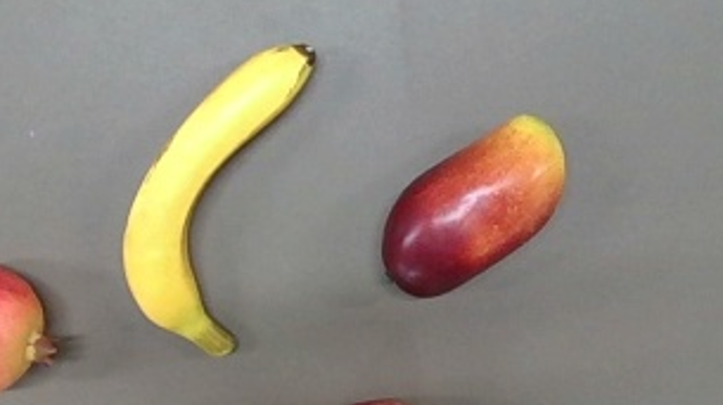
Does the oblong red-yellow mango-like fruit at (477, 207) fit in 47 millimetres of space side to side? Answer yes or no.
No.
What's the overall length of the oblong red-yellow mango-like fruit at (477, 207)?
The span of the oblong red-yellow mango-like fruit at (477, 207) along its longest direction is 115 millimetres.
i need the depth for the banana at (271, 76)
The banana at (271, 76) sits 510 millimetres from the camera.
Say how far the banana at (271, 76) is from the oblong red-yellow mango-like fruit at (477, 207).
A string stretched from the banana at (271, 76) to the oblong red-yellow mango-like fruit at (477, 207) would measure 134 millimetres.
